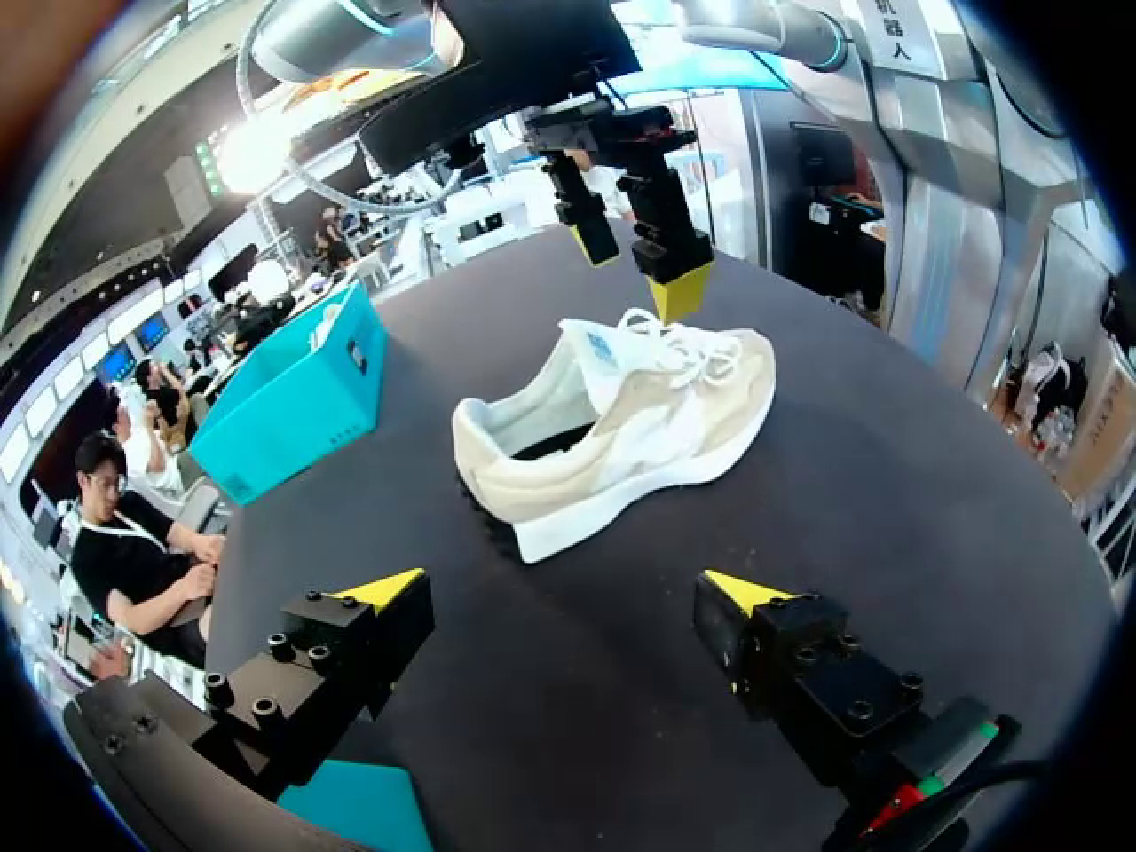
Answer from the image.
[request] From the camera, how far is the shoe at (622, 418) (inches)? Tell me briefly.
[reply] The shoe at (622, 418) sits 8.9 in from the camera.
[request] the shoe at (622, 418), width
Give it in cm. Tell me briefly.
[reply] For the shoe at (622, 418), the width is 13.8 cm.
